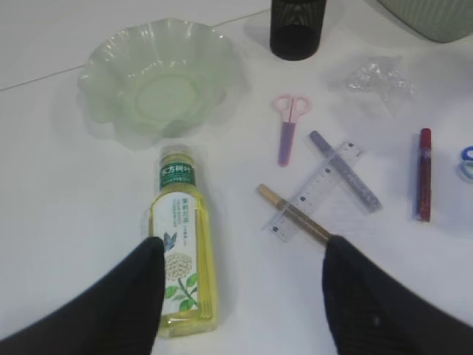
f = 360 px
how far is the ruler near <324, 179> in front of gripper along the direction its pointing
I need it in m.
0.303 m
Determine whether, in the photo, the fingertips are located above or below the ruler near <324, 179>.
Below
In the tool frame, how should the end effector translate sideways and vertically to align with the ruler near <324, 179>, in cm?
Right 10.1 cm and down 10.0 cm
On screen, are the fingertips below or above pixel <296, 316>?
Above
